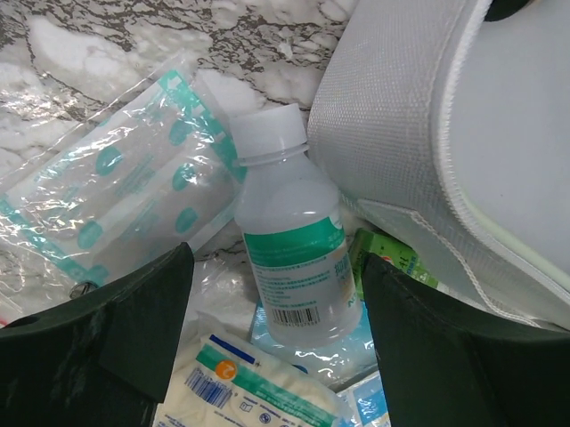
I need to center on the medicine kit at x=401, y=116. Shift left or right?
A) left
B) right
B
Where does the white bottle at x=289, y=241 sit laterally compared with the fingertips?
0.3 in to the right
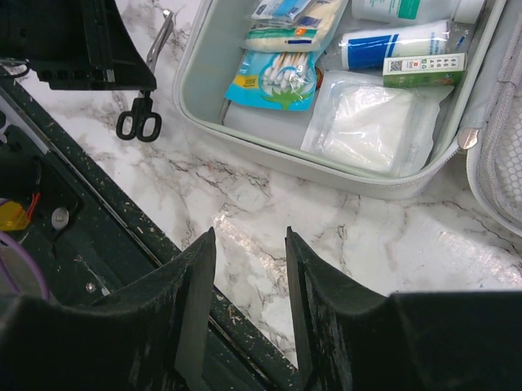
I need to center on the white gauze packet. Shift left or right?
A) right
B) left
A
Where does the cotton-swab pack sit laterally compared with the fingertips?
0.7 in to the right
